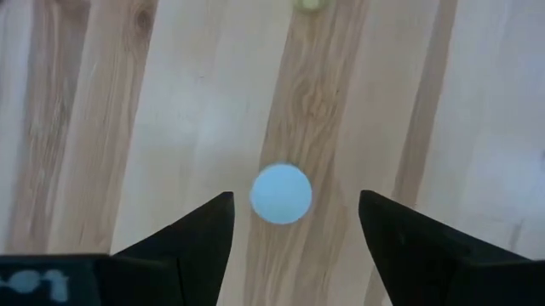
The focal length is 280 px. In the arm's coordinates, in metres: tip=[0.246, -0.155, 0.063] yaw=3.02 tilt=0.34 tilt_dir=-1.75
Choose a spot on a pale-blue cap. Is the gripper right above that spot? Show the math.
Pale-blue cap: at (281, 195)
Going straight down, the gripper lands at: (296, 198)
Offset right in the image ≈ -0.007 m
Offset up in the image ≈ 0.002 m
Image right, in the arm's axes = (cos(yaw), sin(yaw)) = (cos(3.02), sin(3.02)) = (-0.993, 0.121)
Image up, in the arm's axes = (-sin(yaw), cos(yaw)) = (-0.121, -0.993)
Move = offset right * image right + offset up * image up = -0.007 * (-0.993, 0.121) + 0.002 * (-0.121, -0.993) = (0.007, -0.003) m
Goal = tip + move = (0.246, -0.155) + (0.007, -0.003) = (0.253, -0.158) m
Distance to move = sqrt(0.007^2 + (-0.003)^2) = 0.008 m
Lined up (within 0.02 m)? 0.008 < 0.02, so yes
